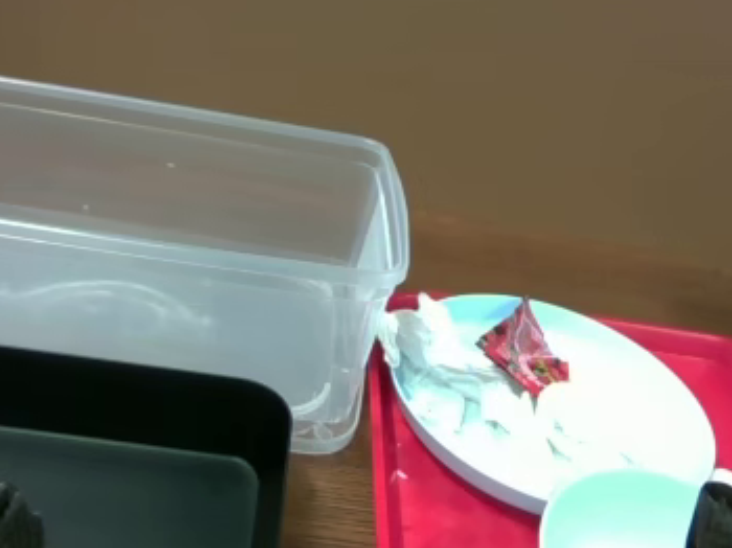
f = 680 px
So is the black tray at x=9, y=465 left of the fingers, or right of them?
left
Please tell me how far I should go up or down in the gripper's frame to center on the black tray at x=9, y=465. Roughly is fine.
down by 13 centimetres
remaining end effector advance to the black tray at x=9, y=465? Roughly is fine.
around 16 centimetres
